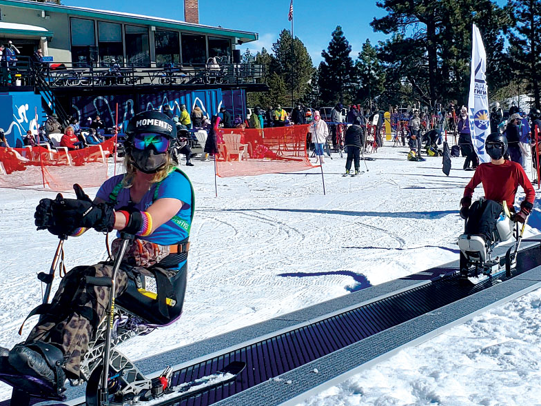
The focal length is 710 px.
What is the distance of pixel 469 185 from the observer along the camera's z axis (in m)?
7.51

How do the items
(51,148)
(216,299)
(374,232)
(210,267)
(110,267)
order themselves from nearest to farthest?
(110,267), (216,299), (210,267), (374,232), (51,148)

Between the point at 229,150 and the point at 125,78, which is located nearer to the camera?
the point at 229,150

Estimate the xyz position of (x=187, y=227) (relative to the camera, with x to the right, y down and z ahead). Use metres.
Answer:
(-0.45, 0.13, 3.95)

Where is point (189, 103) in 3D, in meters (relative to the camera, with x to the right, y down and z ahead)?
(-3.56, -4.43, 32.37)

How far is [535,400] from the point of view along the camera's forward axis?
4103 mm

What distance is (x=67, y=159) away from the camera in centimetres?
1913

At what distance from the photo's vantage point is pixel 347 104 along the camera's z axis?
6570 centimetres

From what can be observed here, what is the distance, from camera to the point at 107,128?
3027cm

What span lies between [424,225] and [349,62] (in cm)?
5881

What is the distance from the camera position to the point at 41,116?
26513 mm

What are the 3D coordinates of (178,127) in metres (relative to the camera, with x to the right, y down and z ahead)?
(-0.51, -0.42, 4.09)

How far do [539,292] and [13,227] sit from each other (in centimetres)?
836

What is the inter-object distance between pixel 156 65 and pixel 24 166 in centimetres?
1847

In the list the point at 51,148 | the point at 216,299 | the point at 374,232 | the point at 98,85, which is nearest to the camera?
the point at 216,299

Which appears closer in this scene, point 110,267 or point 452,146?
point 110,267

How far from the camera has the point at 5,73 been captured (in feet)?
81.3

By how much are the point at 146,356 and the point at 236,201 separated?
861 centimetres

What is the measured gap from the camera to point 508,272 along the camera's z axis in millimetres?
7582

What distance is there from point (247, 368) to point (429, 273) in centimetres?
358

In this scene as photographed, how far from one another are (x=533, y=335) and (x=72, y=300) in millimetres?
3513

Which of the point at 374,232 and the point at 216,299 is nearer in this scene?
the point at 216,299

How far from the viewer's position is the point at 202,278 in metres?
7.96
